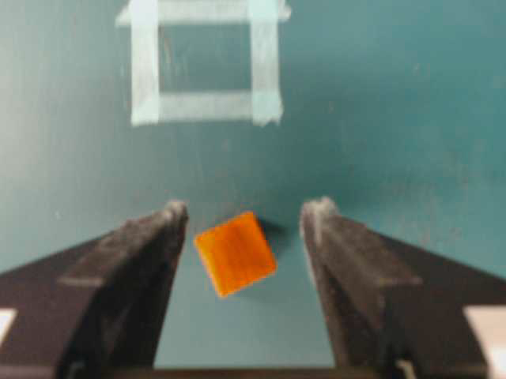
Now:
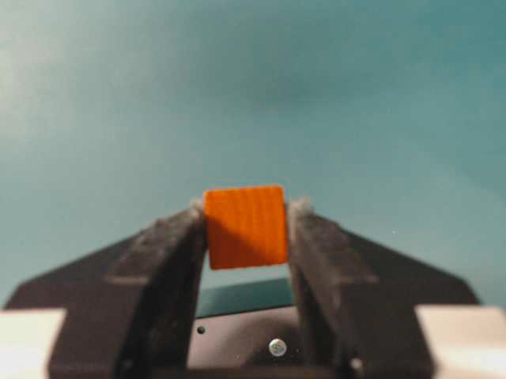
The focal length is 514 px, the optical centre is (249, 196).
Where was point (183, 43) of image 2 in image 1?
out of view
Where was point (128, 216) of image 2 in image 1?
out of view
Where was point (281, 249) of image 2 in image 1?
moved
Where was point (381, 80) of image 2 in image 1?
out of view
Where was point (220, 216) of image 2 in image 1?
moved
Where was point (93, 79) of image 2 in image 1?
out of view
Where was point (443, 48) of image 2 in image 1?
out of view
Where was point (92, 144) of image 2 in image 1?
out of view
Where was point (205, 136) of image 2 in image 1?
out of view
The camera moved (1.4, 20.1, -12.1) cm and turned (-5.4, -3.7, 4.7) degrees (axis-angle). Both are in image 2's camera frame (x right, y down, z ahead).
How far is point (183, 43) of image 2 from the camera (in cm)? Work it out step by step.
Same point in image 1: out of view, so can't triangulate
Depth by eye ≈ 33.5 cm
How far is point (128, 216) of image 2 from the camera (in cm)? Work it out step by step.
Same point in image 1: out of view, so can't triangulate
Depth by eye ≈ 33.3 cm
